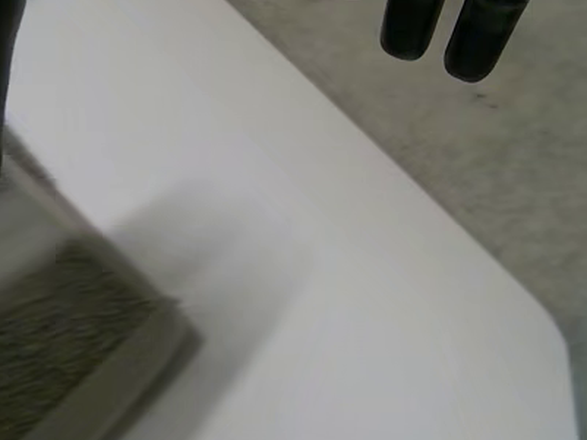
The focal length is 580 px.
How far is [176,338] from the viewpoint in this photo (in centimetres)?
26.4

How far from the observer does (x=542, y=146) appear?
1.917ft

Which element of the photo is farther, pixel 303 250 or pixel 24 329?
pixel 303 250

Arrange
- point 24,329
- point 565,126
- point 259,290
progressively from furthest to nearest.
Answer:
point 565,126 → point 259,290 → point 24,329

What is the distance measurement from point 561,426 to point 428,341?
0.501ft

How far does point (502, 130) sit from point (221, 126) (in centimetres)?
30.9

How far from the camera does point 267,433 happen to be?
0.27 metres

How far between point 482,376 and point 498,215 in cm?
23.0

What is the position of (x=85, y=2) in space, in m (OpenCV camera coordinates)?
(-0.156, -0.165, 0.415)

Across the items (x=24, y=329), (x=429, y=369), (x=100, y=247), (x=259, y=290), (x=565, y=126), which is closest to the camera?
(x=24, y=329)

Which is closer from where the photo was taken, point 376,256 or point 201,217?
point 201,217

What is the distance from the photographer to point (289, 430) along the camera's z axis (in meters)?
0.28

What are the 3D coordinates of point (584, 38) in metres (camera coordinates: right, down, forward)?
(0.262, -0.165, 0.538)

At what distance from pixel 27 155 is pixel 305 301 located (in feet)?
0.58

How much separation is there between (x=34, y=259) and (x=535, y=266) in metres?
0.53

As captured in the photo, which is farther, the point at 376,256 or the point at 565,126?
the point at 565,126

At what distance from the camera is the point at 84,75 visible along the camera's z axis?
1.155 feet

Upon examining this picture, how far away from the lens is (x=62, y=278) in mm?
243

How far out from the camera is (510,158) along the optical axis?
1.962ft

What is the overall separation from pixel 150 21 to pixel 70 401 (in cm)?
34.9

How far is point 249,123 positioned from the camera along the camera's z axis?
1.506ft

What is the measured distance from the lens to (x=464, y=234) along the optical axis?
0.62 m

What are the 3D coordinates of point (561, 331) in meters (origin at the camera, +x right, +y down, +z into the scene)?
(0.283, 0.118, 0.645)
